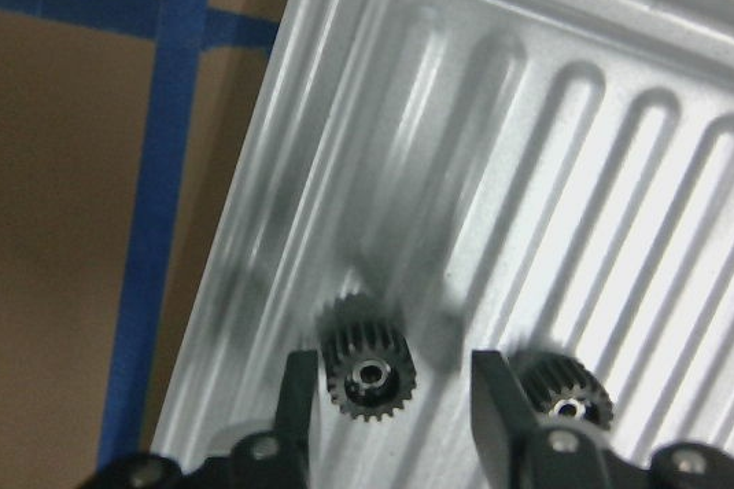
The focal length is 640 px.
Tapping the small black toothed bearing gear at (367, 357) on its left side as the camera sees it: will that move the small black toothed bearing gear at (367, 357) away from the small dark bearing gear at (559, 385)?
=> No
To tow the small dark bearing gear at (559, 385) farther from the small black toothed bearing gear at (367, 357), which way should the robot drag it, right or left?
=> Right
